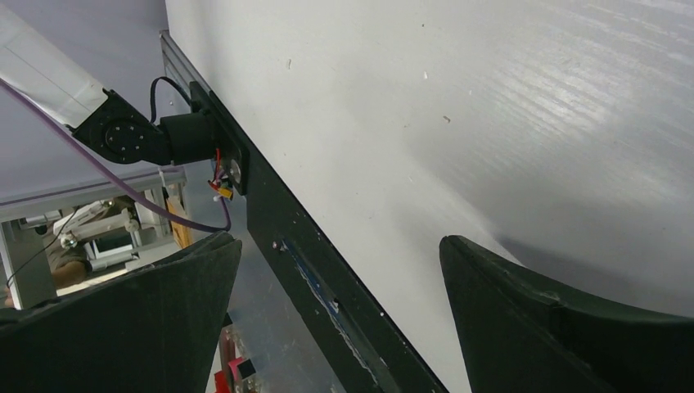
Pixel (321,377) has a depth from the camera of fifteen inches.
Of pixel (58,161) and pixel (144,232), the one sitting further away is pixel (144,232).
For pixel (25,239) versus pixel (115,247), closer to the camera is pixel (25,239).
From the look of it, pixel (37,92) is thirteen inches from the camera.
Relative to the camera, pixel (399,134) sits at a depth of eight inches.
Between pixel (25,239) and pixel (58,161), the distance is fourteen inches.
From pixel (115,247) to pixel (144,232) it is ten inches.
